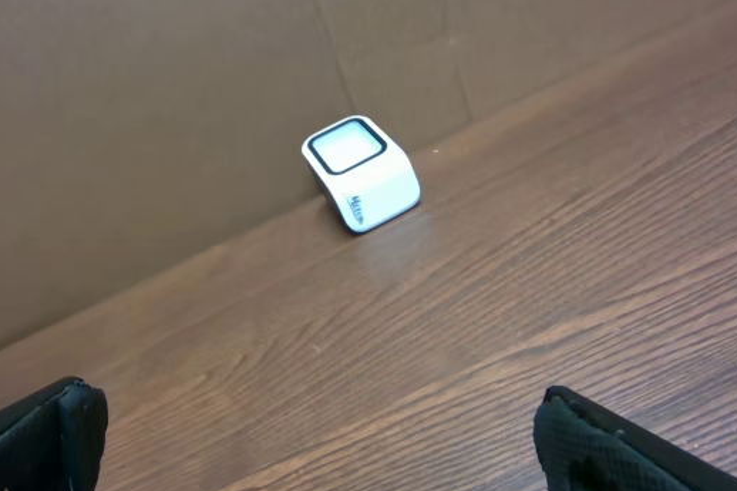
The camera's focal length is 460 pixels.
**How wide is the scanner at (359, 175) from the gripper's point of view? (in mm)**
around 94 mm

